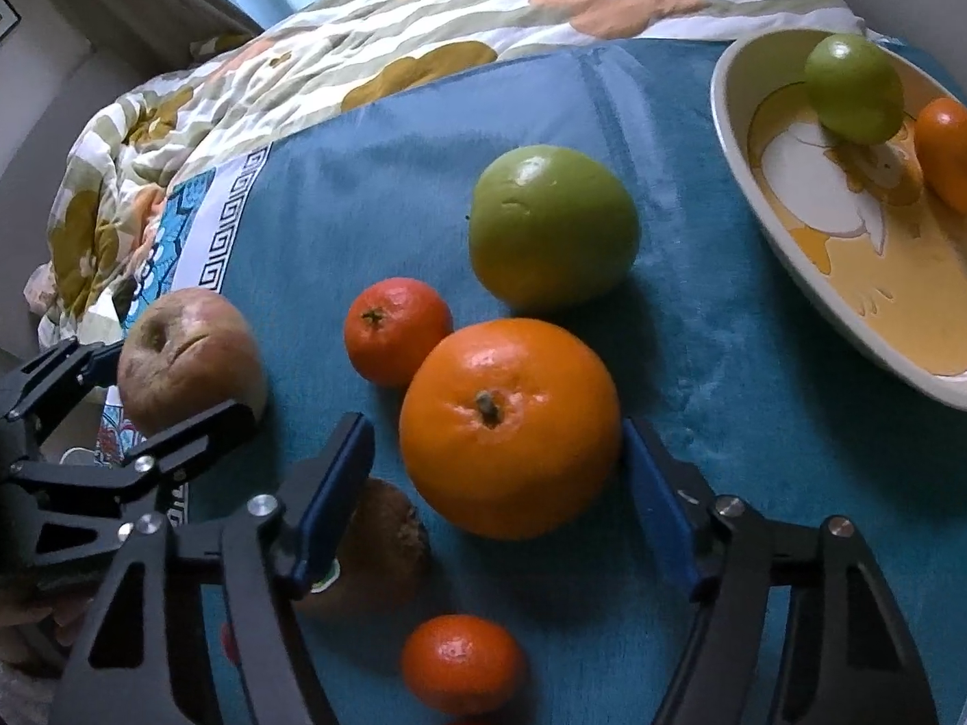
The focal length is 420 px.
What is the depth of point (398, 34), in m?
0.645
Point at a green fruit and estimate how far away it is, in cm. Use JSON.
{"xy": [553, 226], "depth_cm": 11.2}
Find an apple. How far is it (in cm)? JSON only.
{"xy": [188, 357], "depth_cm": 11.9}
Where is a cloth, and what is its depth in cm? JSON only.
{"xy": [709, 341], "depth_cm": 12.7}
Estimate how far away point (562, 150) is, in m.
0.121
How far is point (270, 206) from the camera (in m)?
0.224
